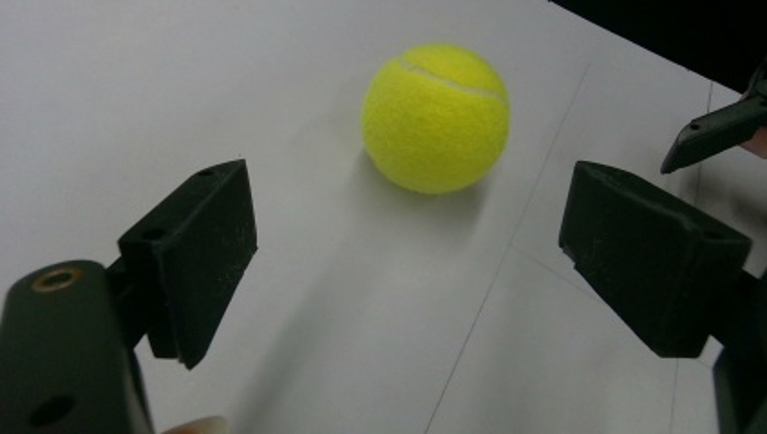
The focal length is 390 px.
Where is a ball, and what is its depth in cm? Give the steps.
Position in the image: (435, 118)
Edge pixels: (435, 44), (435, 194)
Apparent size = 194 - 44 = 150 px
Physical size ~ 6.2 cm
Depth = focal length * physical size / apparent size = 390 * 6.2 / 150 = 16.1 cm
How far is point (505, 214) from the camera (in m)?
0.206
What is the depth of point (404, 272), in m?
0.176
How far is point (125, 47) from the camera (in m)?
0.211
